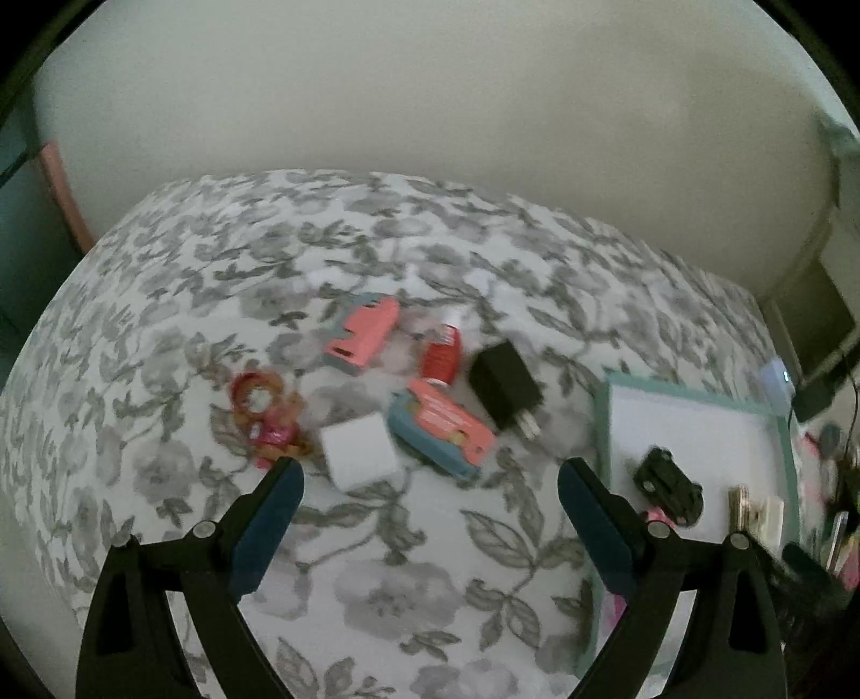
Query: To have a horizontal scan of the image reach the black charger before the white cube at pixel x=358, y=455, should it begin at the right or left edge? Answer in JSON.
Result: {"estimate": "right"}
Query: To tow the black charger farther from the white cube at pixel x=358, y=455, which way should the robot drag it, left or right? Answer in JSON.
Result: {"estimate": "right"}
